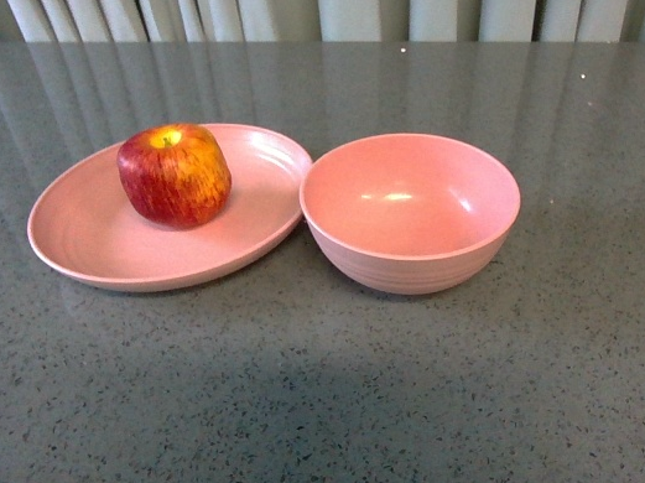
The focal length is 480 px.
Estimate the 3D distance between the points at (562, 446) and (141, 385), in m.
0.21
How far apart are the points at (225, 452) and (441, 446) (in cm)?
9.9
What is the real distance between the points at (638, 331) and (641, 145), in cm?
23.8
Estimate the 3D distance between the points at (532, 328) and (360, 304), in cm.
10.2
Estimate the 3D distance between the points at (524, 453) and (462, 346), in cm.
6.2
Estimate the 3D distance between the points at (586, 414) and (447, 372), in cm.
6.9
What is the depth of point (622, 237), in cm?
34.6
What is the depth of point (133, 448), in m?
0.22
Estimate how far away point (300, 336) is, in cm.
27.5
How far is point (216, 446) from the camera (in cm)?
22.4
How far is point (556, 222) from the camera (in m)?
0.36
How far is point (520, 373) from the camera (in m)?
0.26
